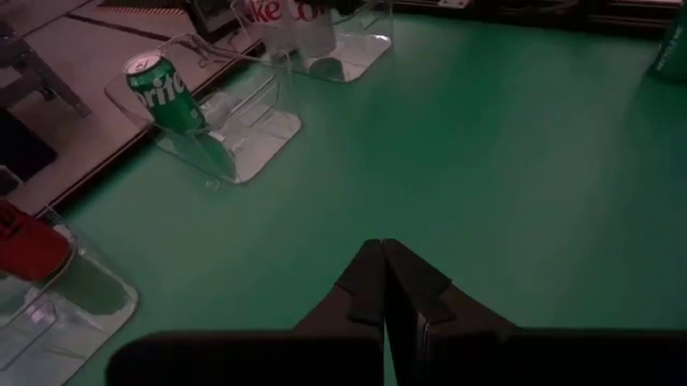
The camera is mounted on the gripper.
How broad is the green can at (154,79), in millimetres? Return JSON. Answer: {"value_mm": 59}
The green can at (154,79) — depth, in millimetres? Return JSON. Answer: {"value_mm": 459}
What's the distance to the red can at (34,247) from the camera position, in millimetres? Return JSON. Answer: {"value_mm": 398}
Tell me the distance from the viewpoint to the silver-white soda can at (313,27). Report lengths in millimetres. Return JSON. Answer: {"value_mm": 547}
